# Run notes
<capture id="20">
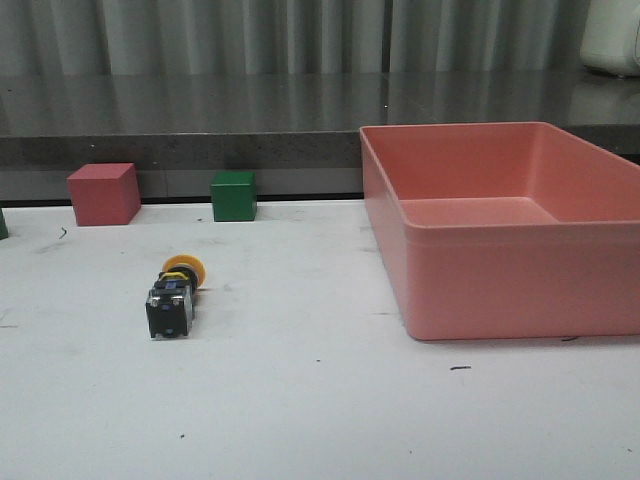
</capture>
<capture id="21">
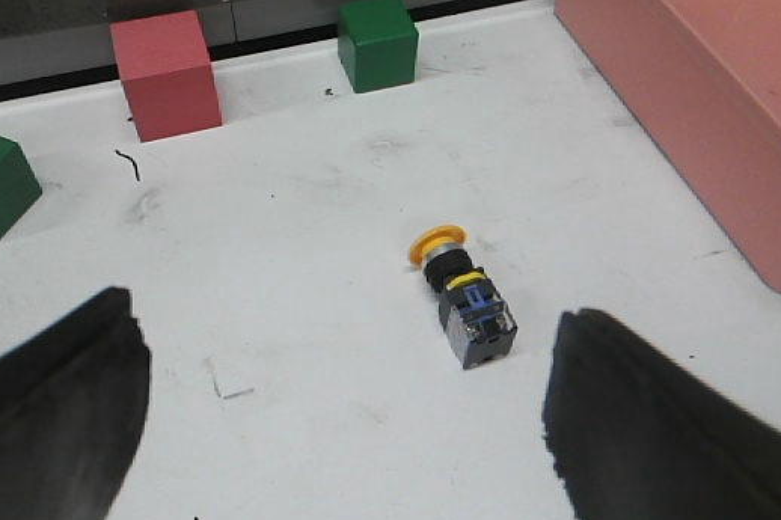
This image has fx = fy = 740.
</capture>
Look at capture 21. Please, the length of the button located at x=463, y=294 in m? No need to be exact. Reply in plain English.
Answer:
It's 0.08 meters long.
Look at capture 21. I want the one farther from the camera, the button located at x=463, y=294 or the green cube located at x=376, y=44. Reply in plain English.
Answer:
The green cube is further.
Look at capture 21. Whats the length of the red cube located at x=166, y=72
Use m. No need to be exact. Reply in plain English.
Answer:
My estimate is 0.08 meters.
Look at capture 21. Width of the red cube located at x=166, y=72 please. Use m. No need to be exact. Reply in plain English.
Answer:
Approximately 0.06 meters.
